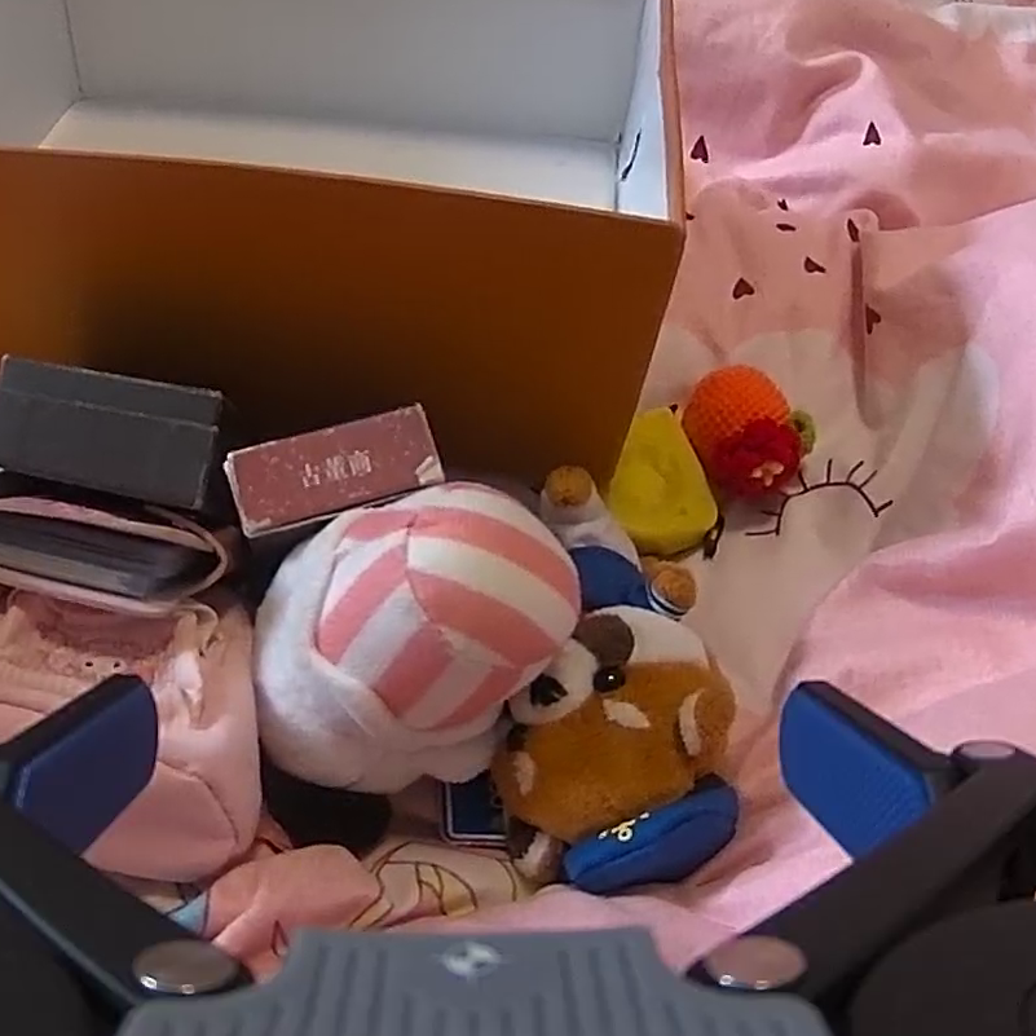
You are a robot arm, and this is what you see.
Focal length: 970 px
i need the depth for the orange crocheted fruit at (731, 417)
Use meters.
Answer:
0.343 m
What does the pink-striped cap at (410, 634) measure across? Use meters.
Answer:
0.059 m
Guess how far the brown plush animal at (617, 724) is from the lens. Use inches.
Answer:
9.4 in
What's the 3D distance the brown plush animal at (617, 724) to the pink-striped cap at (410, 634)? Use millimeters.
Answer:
64 mm
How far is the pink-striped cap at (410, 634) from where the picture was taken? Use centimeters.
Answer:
21.2 cm
